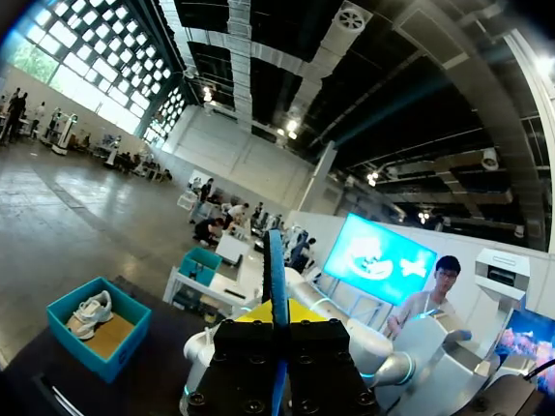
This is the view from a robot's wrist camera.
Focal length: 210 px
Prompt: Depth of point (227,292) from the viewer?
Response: I'd say 1592 mm.

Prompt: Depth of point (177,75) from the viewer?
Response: I'd say 6696 mm.

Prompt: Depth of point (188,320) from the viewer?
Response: I'd say 911 mm.

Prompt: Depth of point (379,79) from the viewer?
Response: I'd say 3088 mm.

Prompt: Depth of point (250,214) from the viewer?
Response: I'd say 7596 mm.

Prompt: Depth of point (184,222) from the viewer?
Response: I'd say 5815 mm.

